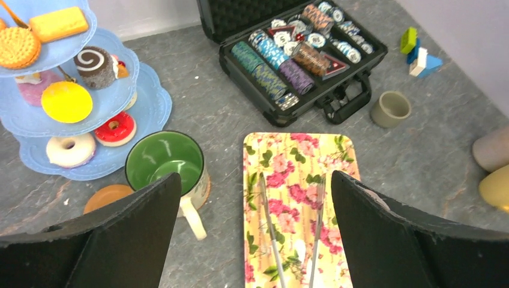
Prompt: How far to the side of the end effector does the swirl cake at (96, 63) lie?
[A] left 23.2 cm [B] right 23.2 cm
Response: A

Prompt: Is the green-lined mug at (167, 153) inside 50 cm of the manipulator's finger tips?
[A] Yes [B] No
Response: A

